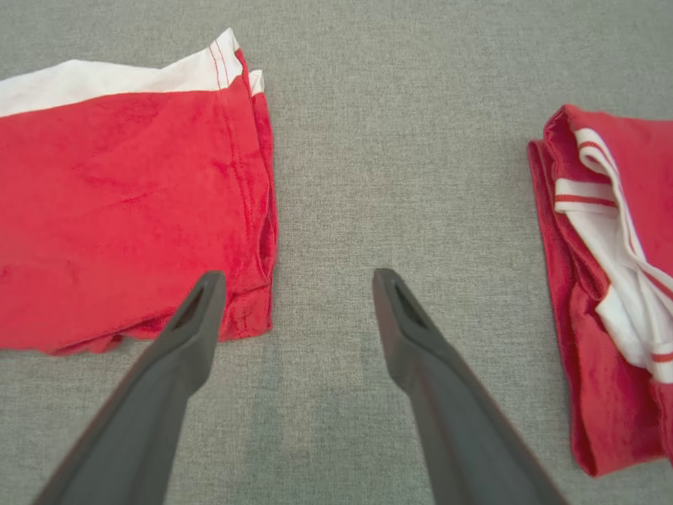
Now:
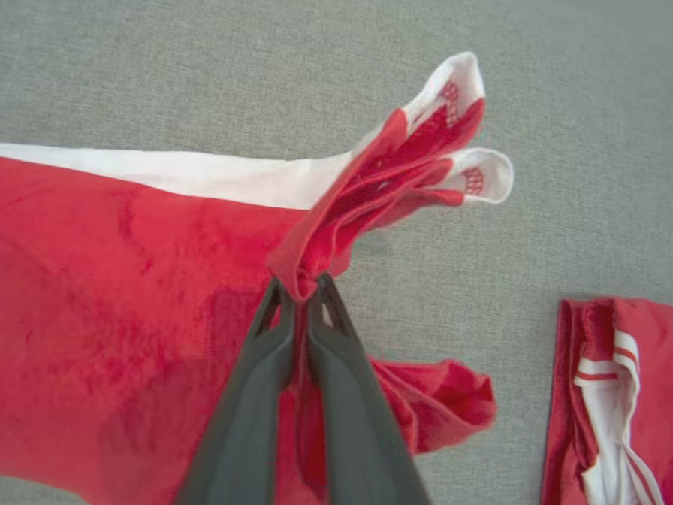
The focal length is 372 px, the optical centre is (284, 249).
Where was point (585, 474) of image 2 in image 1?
[600, 309]
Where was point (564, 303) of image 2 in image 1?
[531, 145]
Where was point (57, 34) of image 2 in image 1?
[48, 31]
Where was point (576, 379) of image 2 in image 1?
[557, 206]
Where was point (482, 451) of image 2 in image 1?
[469, 305]
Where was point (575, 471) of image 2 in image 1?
[587, 308]
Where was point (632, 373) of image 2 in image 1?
[608, 172]
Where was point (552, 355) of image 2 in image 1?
[532, 199]
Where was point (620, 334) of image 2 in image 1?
[579, 133]
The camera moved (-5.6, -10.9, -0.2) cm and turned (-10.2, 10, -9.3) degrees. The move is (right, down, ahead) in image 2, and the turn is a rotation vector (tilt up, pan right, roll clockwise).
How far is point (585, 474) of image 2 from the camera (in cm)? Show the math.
In image 1: (600, 309)
Lens distortion: too large to triangulate
Depth ≈ 19.8 cm
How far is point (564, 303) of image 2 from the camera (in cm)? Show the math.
In image 1: (531, 145)
Lens distortion: small
Without the rotation = (531, 145) rotated by (10.2, -10, 9.3) degrees = (475, 119)
Shift in y = 119 − 303 = -184 px
Pixels from centre = 119 − 249 = -130 px
Depth = (focal length × move down − pixels from centre × move ahead) ÷ shift = (372 × (-10.9) − (-130) × (-0.2)) ÷ (-184) = (-4054.8 − 26) ÷ (-184) = -4080.8 ÷ (-184) = 22.2 cm
